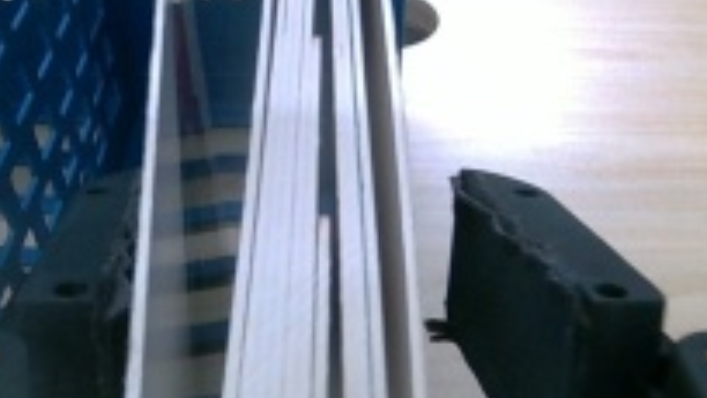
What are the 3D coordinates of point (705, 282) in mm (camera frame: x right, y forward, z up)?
(107, 252, -26)

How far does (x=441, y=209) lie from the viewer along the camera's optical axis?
0.267 m

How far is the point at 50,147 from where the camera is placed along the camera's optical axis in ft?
0.640

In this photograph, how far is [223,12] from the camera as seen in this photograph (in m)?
0.268

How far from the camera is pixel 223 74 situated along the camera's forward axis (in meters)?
0.287

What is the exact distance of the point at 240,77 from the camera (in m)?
0.289

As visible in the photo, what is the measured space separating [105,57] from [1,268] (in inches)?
3.89

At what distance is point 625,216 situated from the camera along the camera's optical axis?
271 millimetres

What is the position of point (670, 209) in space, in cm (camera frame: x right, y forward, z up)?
(10.6, 27.4, -0.3)

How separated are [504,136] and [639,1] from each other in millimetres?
124

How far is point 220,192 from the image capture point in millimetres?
260

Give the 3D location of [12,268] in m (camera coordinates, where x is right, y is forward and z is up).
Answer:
(-0.082, 0.172, -0.017)

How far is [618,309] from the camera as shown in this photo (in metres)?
0.073

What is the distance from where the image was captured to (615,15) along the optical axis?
1.185 ft

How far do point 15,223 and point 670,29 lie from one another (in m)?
0.297
